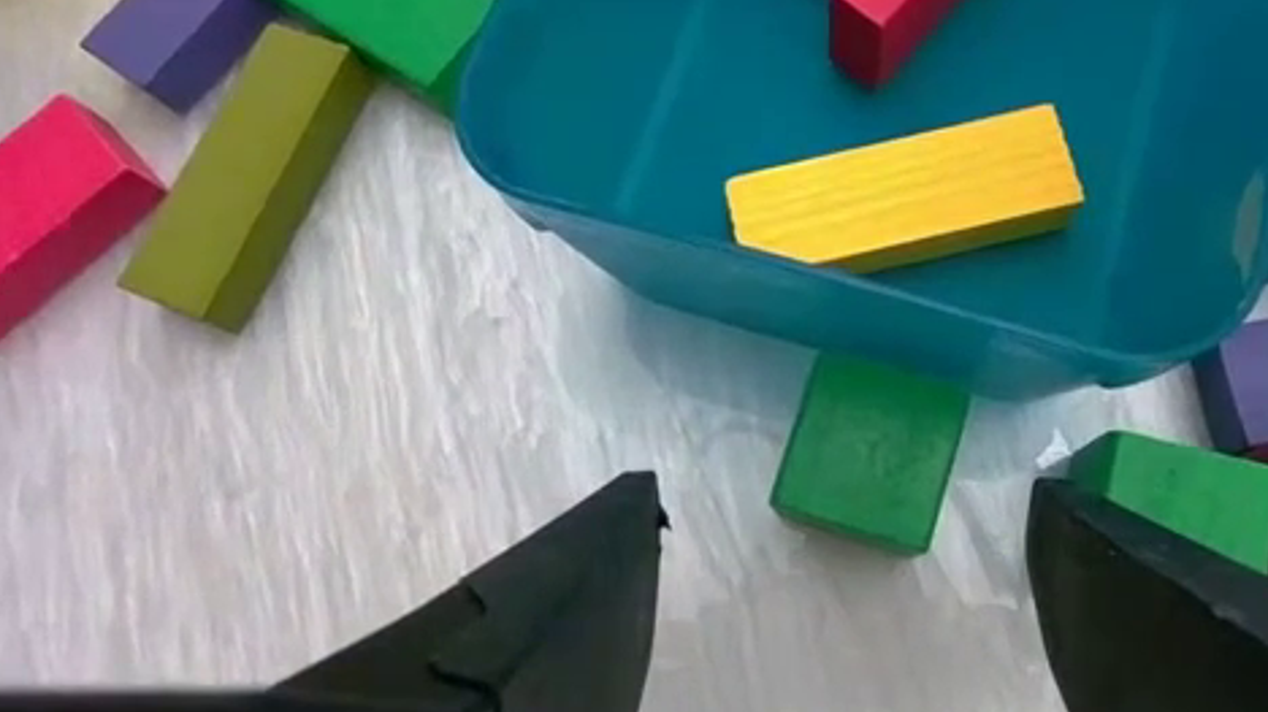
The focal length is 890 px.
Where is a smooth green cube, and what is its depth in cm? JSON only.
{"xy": [876, 448], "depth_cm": 16.6}
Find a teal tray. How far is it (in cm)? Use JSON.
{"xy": [684, 104], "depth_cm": 21.3}
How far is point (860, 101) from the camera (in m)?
0.210
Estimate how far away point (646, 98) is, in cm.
20.6
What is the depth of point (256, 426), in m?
0.201
